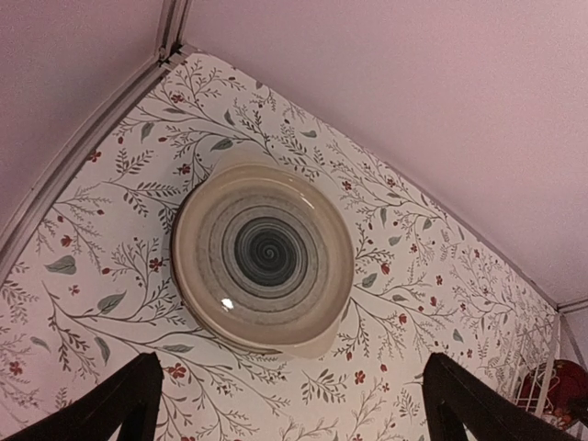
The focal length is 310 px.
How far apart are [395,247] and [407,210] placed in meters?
0.076

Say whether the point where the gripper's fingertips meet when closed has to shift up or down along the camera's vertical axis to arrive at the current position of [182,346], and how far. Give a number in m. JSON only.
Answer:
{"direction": "down", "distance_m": 0.073}

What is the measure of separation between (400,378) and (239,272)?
259mm

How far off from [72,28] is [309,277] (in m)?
0.349

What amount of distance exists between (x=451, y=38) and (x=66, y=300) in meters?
0.510

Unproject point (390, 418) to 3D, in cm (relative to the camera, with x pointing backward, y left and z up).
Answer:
(-32.7, -12.6, -25.7)

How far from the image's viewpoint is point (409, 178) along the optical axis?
0.519 metres

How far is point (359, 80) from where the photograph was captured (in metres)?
0.404

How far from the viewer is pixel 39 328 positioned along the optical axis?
0.213 metres

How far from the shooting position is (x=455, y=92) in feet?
1.197

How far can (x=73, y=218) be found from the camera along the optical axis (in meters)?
0.265

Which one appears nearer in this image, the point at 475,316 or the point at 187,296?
the point at 187,296

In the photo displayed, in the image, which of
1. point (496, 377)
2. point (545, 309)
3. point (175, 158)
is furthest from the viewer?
point (545, 309)

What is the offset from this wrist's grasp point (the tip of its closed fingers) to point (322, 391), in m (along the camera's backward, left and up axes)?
(-0.215, -0.034, -0.143)

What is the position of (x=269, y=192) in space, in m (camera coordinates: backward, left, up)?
(-0.334, 0.023, 0.025)

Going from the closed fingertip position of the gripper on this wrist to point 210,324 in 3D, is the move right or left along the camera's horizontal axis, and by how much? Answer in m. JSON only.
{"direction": "left", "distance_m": 0.068}

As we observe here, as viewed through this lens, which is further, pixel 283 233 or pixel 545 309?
pixel 545 309

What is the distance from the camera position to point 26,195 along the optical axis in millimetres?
251

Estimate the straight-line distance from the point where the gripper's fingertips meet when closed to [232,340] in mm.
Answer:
178

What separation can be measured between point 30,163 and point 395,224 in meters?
0.484

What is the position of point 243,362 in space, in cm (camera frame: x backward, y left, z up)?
(-28.8, 4.8, -14.6)

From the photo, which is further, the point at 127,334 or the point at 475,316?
the point at 475,316

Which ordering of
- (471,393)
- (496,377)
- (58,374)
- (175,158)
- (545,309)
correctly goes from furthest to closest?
(545,309)
(496,377)
(175,158)
(58,374)
(471,393)

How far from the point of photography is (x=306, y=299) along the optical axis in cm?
30.4

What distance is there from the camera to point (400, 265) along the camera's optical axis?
42.4 cm

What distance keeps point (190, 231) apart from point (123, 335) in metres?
0.119

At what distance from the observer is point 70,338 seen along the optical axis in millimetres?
224
